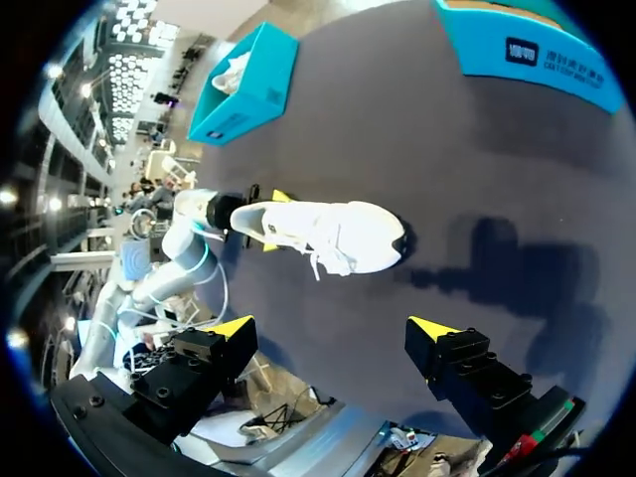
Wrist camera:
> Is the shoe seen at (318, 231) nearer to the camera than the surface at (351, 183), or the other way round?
shoe seen at (318, 231)
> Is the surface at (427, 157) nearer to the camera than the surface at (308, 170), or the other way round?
surface at (427, 157)
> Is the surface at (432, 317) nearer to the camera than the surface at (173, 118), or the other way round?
surface at (432, 317)
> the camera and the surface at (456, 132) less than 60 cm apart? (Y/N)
Y.
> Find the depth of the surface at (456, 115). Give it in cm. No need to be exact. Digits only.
23
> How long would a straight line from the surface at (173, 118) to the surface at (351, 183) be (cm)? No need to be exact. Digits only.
717
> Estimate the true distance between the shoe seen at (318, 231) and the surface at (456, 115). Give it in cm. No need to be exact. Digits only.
27
